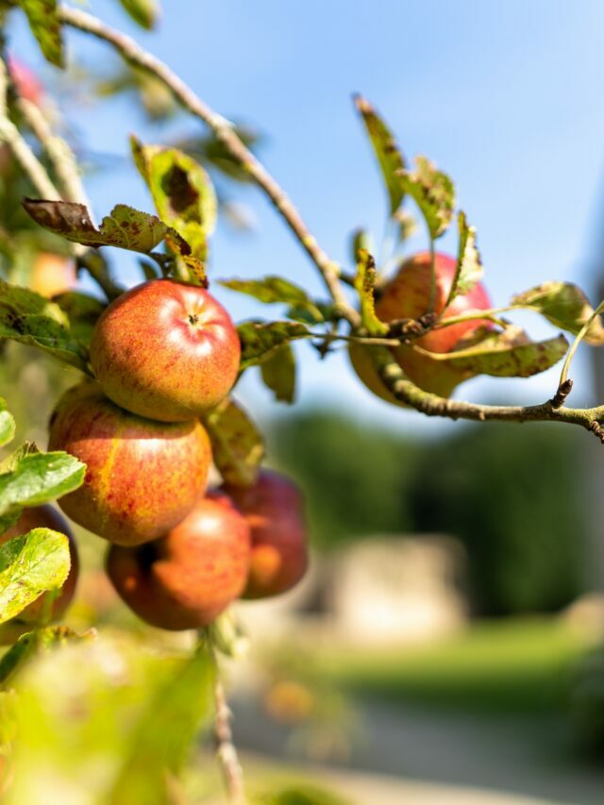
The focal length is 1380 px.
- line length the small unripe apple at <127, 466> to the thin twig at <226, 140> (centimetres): 20.6
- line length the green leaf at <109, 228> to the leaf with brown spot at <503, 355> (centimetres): 18.3
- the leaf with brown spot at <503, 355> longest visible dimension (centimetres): 6.7
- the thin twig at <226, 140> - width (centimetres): 0.8
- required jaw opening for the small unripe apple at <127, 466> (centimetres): 7.0
